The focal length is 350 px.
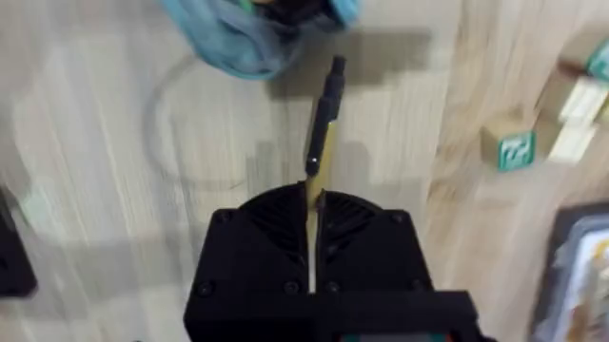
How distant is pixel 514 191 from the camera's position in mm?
334

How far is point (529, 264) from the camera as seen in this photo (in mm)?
375

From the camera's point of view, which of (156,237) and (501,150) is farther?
(156,237)

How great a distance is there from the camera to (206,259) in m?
0.141

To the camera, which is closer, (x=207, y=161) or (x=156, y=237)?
(x=207, y=161)

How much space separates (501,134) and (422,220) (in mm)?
110

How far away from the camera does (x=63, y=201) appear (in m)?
0.308

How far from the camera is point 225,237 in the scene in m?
0.153

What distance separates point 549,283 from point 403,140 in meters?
0.238

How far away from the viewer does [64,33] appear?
0.252 m

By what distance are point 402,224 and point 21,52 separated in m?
0.294

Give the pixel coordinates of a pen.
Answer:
[322,123]

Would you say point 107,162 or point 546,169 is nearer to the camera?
point 107,162

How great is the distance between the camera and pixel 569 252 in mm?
332

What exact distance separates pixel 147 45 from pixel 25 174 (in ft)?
0.523

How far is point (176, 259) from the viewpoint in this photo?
342mm

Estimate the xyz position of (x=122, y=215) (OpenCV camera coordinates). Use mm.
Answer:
(-170, 45, 317)

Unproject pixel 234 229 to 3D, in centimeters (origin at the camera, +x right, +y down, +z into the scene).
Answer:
(-3.4, 2.9, 15.8)
